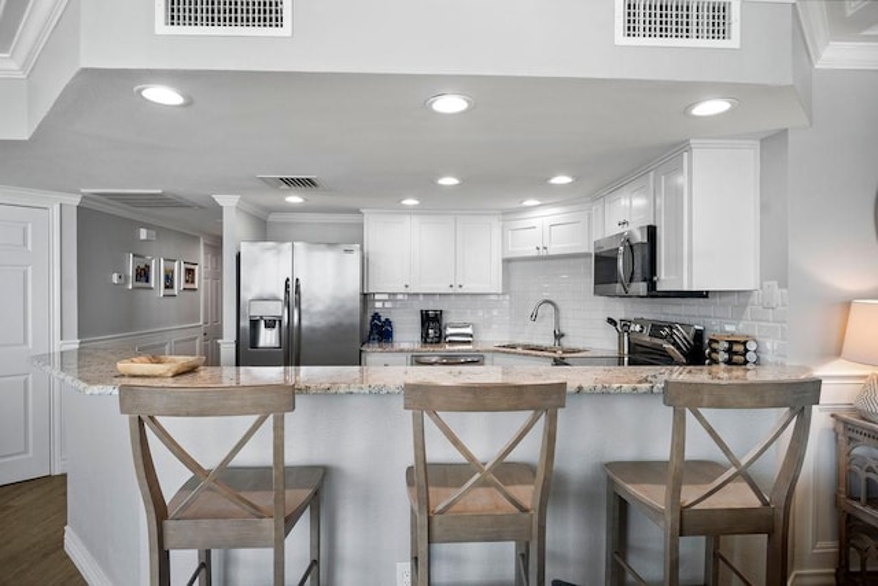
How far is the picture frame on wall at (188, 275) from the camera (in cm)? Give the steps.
Endpoints: (189, 261), (189, 290)
Real span ≈ 34.5 cm
Apparent span = 290 − 261 = 29 px
Focal length ≈ 480 px
Distance from the camera = focal length × real span / apparent span = 480 × 34.5 / 29 = 571.0 cm
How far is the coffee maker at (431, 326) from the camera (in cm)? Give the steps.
Endpoints: (431, 309), (432, 344)
Real span ≈ 34.4 cm
Apparent span = √((432 − 431)² + (344 − 309)²) = 35 px
Distance from the camera = focal length × real span / apparent span = 480 × 34.4 / 35 = 471.8 cm
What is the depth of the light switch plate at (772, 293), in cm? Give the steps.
Endpoints: (770, 280), (770, 309)
Real span ≈ 13.4 cm
Apparent span = 309 − 280 = 29 px
Distance from the camera = focal length × real span / apparent span = 480 × 13.4 / 29 = 221.8 cm
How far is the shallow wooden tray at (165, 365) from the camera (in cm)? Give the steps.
Endpoints: (116, 365), (202, 365)
Real span ≈ 33.2 cm
Apparent span = 202 − 116 = 86 px
Distance from the camera = focal length × real span / apparent span = 480 × 33.2 / 86 = 185.3 cm
